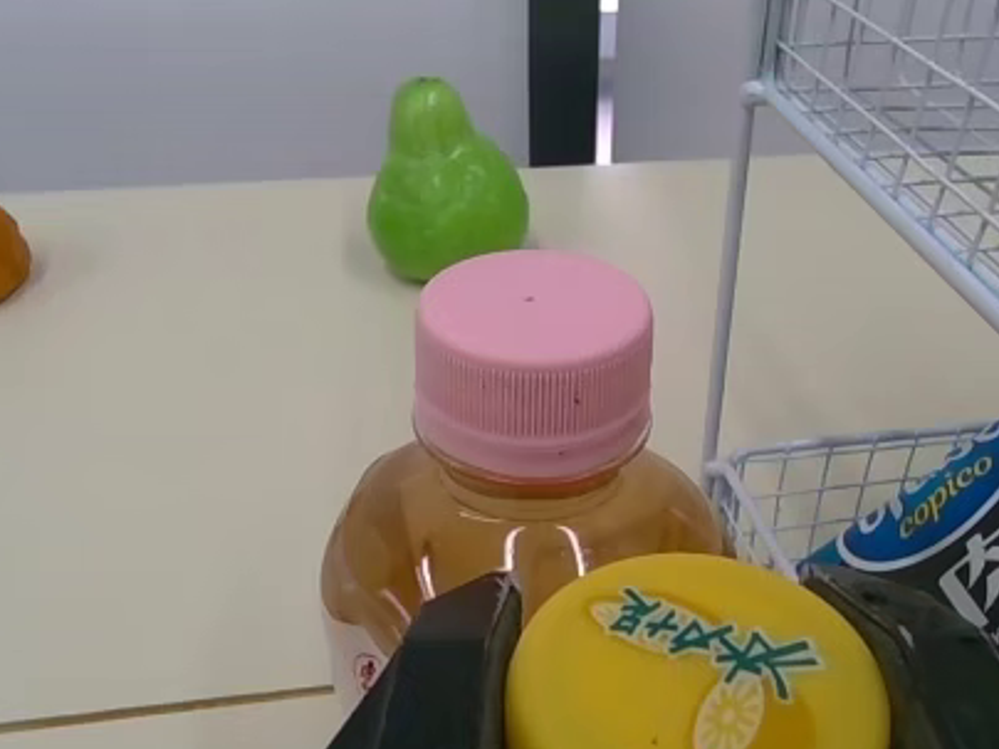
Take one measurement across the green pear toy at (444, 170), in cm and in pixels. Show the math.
Actual size ≈ 6.1 cm
Endpoints: (370, 199), (497, 151)
Apparent size = sqrt((497 - 370)^2 + (199 - 151)^2) = 136 px
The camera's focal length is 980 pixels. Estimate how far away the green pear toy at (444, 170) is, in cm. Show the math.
Depth = focal length * actual size / apparent size = 980 * 6.1 / 136 = 44.0 cm
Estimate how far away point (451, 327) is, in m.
0.11
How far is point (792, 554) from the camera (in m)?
0.30
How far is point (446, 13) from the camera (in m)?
0.64
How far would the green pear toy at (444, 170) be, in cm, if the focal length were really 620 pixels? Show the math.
Depth = focal length * actual size / apparent size = 620 * 6.1 / 136 = 27.8 cm
